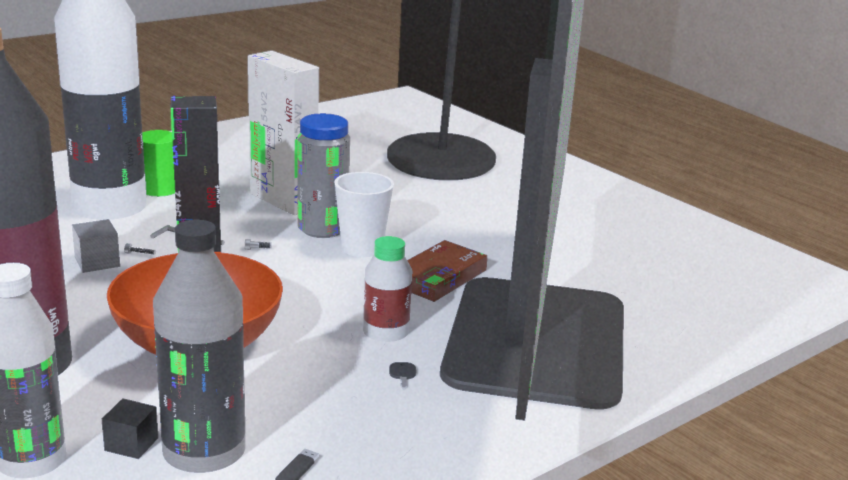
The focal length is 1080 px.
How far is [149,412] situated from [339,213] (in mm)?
402

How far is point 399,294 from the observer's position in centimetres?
104.3

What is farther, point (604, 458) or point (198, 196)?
point (198, 196)

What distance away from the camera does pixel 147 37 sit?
17.857ft

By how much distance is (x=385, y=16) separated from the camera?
6108 millimetres

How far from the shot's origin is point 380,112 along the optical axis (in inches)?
66.96

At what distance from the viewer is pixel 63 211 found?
1.300 m

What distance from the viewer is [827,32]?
14.427 feet

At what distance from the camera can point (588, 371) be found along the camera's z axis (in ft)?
3.322

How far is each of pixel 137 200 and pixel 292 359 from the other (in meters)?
0.389

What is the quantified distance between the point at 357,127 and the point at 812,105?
11.144 ft

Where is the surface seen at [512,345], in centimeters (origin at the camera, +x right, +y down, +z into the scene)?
(8.6, 10.3, 104.9)

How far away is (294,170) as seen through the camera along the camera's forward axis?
1.298 metres

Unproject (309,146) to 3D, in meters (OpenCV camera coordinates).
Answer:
(-0.129, -0.106, 1.219)

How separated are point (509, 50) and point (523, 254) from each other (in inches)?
76.50

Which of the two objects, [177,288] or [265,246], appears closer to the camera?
[177,288]

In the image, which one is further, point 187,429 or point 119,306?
point 119,306
